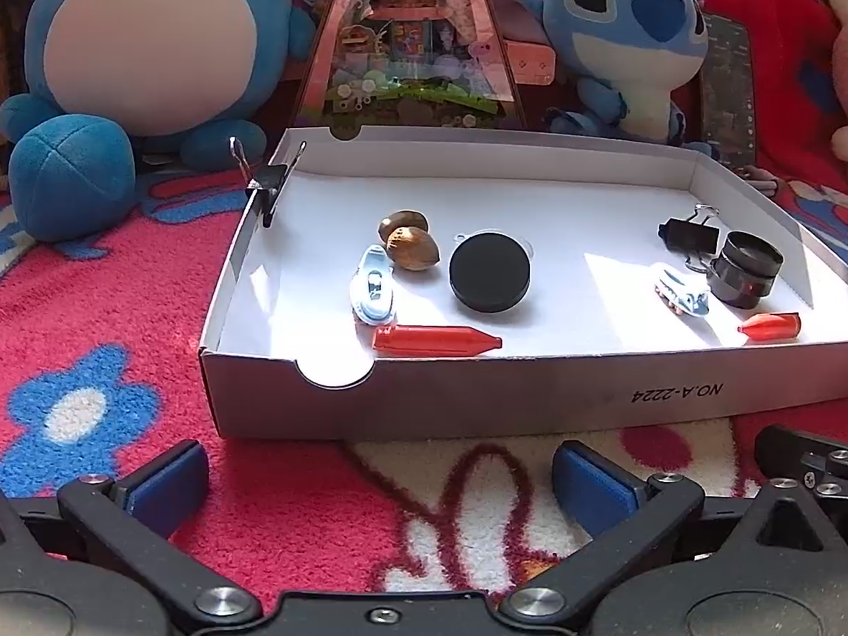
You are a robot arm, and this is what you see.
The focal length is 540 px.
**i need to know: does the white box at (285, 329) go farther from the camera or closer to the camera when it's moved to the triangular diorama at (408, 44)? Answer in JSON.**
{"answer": "farther"}

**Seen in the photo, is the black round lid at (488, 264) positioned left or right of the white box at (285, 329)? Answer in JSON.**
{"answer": "right"}

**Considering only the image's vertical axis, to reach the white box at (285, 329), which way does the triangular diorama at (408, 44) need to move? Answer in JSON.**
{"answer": "down"}

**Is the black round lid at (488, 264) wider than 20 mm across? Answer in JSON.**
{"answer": true}

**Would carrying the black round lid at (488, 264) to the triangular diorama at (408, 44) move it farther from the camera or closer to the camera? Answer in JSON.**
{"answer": "farther"}

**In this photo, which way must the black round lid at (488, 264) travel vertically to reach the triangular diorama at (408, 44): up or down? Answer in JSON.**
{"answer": "up"}

